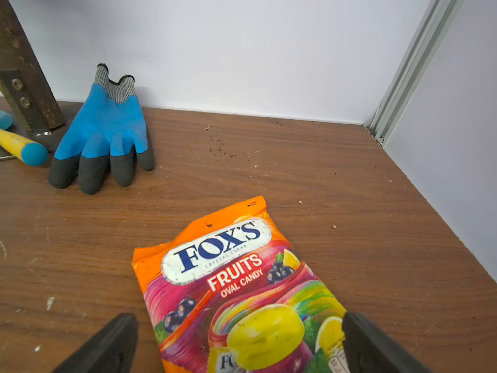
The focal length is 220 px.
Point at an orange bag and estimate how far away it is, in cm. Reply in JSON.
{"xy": [246, 314], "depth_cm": 15.3}
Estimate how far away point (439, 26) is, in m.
0.355
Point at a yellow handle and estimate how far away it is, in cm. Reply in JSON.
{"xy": [30, 152], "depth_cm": 25.9}
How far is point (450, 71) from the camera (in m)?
0.340
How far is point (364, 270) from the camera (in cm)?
21.2
